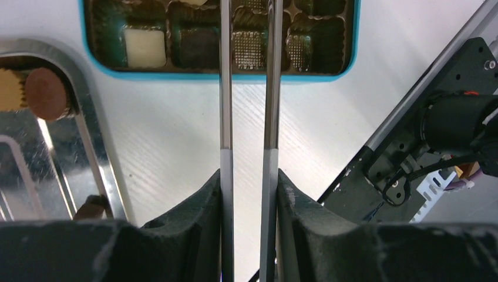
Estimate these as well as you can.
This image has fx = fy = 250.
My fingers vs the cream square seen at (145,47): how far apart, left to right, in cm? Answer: left by 7.7
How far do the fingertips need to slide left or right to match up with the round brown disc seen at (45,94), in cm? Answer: left by 14.6
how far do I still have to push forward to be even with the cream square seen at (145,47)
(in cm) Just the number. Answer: 9.1
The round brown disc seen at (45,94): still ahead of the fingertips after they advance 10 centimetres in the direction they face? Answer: no
